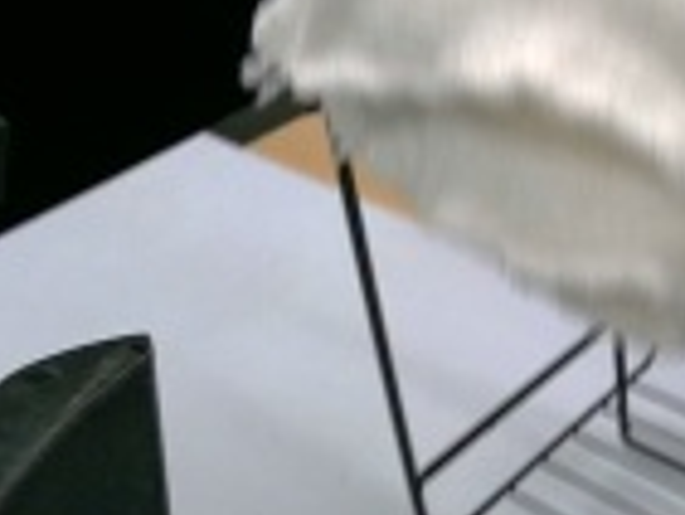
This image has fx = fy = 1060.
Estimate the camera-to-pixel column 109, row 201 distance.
about 67.3 cm
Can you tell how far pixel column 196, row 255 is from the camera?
about 59.8 cm
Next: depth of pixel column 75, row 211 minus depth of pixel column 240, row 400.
about 18.5 cm
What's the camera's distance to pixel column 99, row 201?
about 67.5 cm
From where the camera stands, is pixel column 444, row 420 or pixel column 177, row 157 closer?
pixel column 444, row 420
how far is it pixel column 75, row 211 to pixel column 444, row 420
about 31.5 cm
